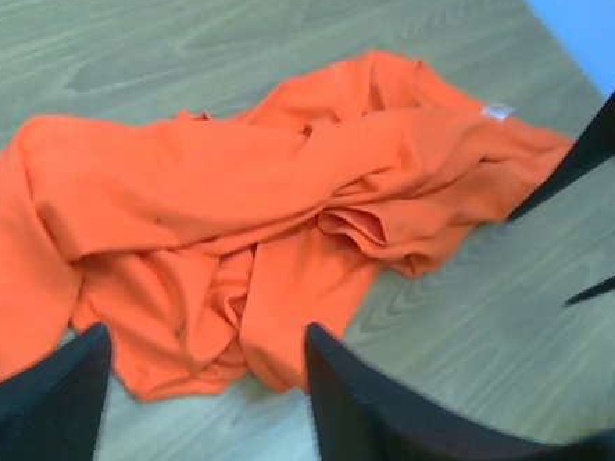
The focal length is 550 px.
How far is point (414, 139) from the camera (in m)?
0.448
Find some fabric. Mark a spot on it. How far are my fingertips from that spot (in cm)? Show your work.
Where the fingertips would meet: pixel (206, 328), depth: about 14.9 cm
Fabric: pixel (206, 236), depth: about 36.4 cm
Forward = object depth - fingertip depth = 36.4 - 14.9 = 21.5 cm
Right of the fingertips: about -0.9 cm
Down from the fingertips: about -3.8 cm
Total distance = sqrt(forward^2 + right^2 + down^2) = sqrt(21.5^2 + (-0.9)^2 + (-3.8)^2) = 21.9 cm
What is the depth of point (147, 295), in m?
0.354
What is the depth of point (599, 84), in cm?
62.5
